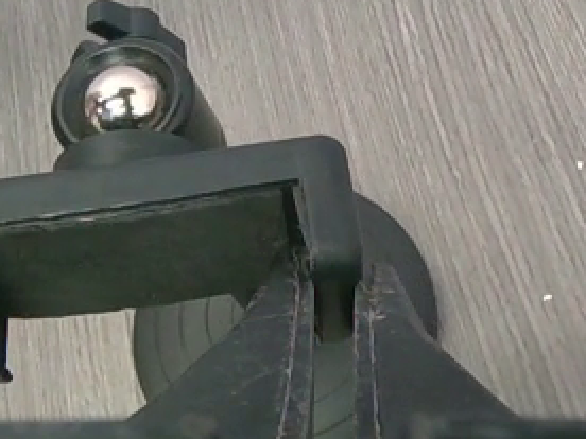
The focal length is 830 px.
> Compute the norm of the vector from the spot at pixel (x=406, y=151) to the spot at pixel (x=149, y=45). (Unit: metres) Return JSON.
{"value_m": 0.189}
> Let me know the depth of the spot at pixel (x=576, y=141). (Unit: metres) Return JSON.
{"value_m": 0.321}
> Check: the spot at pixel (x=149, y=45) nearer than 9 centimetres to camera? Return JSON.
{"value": false}
